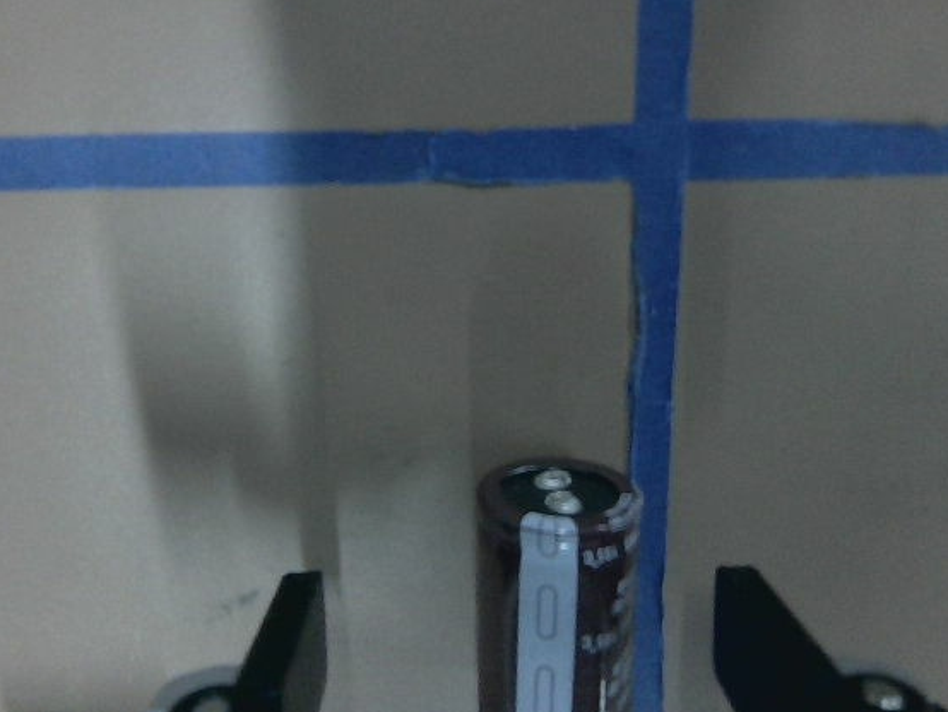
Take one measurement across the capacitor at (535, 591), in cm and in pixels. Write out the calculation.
Actual span ≈ 2.9 cm
Endpoints: (478, 591), (633, 591)
Apparent span = 633 − 478 = 155 px
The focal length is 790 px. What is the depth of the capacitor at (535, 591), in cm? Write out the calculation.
Distance from the camera = focal length × actual span ÷ apparent span = 790 × 2.9 ÷ 155 = 14.8 cm
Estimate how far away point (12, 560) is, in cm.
16.7
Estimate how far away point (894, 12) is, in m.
0.145
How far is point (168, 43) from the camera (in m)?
0.144
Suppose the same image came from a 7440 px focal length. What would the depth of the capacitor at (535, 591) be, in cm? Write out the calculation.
Distance from the camera = focal length × actual span ÷ apparent span = 7440 × 2.9 ÷ 155 = 139.2 cm
